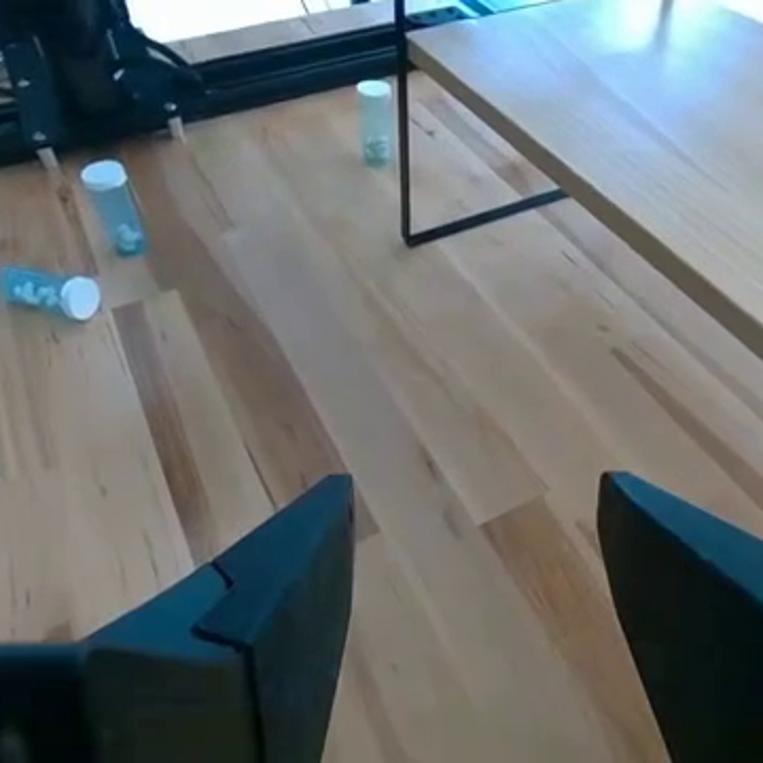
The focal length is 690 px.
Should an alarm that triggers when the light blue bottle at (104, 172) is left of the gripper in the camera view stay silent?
No.
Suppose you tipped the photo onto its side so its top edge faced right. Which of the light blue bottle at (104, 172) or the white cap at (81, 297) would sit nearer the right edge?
The light blue bottle.
